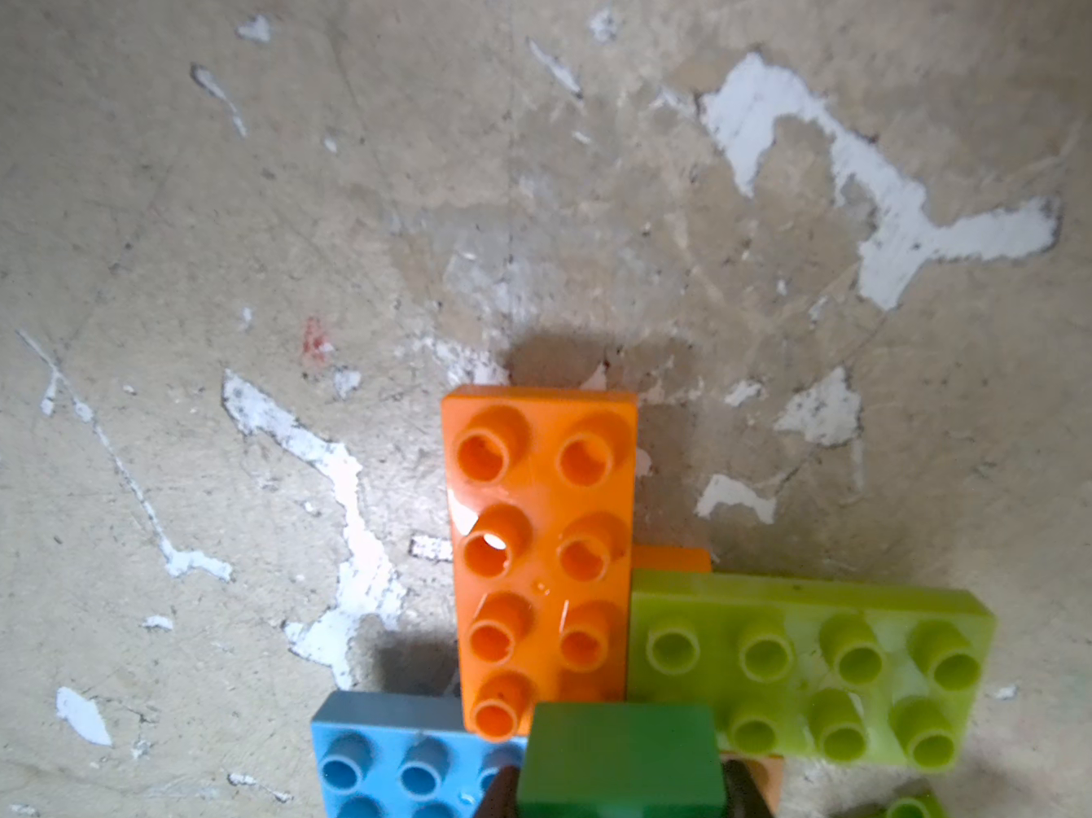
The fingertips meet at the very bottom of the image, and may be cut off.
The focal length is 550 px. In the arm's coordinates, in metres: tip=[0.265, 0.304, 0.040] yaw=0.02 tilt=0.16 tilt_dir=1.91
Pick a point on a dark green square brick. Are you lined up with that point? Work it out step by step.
Dark green square brick: pixel (620, 808)
Spot straight below the gripper: (616, 795)
Error right in the picture ≈ 0.001 m
Error up in the picture ≈ 0.009 m (measured parallel to the ground, though from here the point appears below the landing spot)
Picture right, in the arm's axes = (cos(yaw), sin(yaw)) = (cos(0.02), sin(0.02)) = (1.000, 0.020)
Picture up, in the arm's axes = (-sin(yaw), cos(yaw)) = (-0.020, 1.000)
Move = error right * picture right + error up * picture up = 0.001 * (1.000, 0.020) + 0.009 * (-0.020, 1.000) = (0.001, 0.009) m
Target = tip + move = (0.265, 0.304) + (0.001, 0.009) = (0.266, 0.313) m
Distance to move = sqrt(0.001^2 + 0.009^2) = 0.009 m
Lined up (within 0.02 m)? 0.009 < 0.02, so yes
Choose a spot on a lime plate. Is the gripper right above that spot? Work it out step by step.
Lime plate: pixel (809, 663)
Spot straight below the gripper: (616, 795)
Error right in the picture ≈ 0.034 m
Error up in the picture ≈ 0.018 m
Picture right, in the arm's axes = (cos(yaw), sin(yaw)) = (cos(0.02), sin(0.02)) = (1.000, 0.020)
Picture up, in the arm's axes = (-sin(yaw), cos(yaw)) = (-0.020, 1.000)
Move = error right * picture right + error up * picture up = 0.034 * (1.000, 0.020) + 0.018 * (-0.020, 1.000) = (0.034, 0.019) m
Target = tip + move = (0.265, 0.304) + (0.034, 0.019) = (0.299, 0.323) m
Distance to move = sqrt(0.034^2 + 0.019^2) = 0.039 m
Lined up (within 0.02 m)? 0.039 >= 0.02, so no
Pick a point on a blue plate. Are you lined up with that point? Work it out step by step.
Blue plate: pixel (392, 783)
Spot straight below the gripper: (616, 795)
Error right in the picture ≈ -0.047 m
Error up in the picture ≈ -0.013 m (measured parallel to the ground, though from here the point appears above the landing spot)
Picture right, in the arm's axes = (cos(yaw), sin(yaw)) = (cos(0.02), sin(0.02)) = (1.000, 0.020)
Picture up, in the arm's axes = (-sin(yaw), cos(yaw)) = (-0.020, 1.000)
Move = error right * picture right + error up * picture up = -0.047 * (1.000, 0.020) + (-0.013) * (-0.020, 1.000) = (-0.047, -0.014) m
Target = tip + move = (0.265, 0.304) + (-0.047, -0.014) = (0.218, 0.290) m
Distance to move = sqrt((-0.047)^2 + (-0.014)^2) = 0.049 m
Lined up (within 0.02 m)? 0.049 >= 0.02, so no
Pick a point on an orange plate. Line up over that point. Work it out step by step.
Orange plate: pixel (542, 553)
Spot straight below the gripper: (616, 795)
Error right in the picture ≈ -0.013 m
Error up in the picture ≈ 0.038 m
Picture right, in the arm's axes = (cos(yaw), sin(yaw)) = (cos(0.02), sin(0.02)) = (1.000, 0.020)
Picture up, in the arm's axes = (-sin(yaw), cos(yaw)) = (-0.020, 1.000)
Move = error right * picture right + error up * picture up = -0.013 * (1.000, 0.020) + 0.038 * (-0.020, 1.000) = (-0.014, 0.038) m
Target = tip + move = (0.265, 0.304) + (-0.014, 0.038) = (0.251, 0.342) m
Distance to move = sqrt((-0.014)^2 + 0.038^2) = 0.040 m
Already lined up (within 0.02 m)? 0.040 >= 0.02, so no
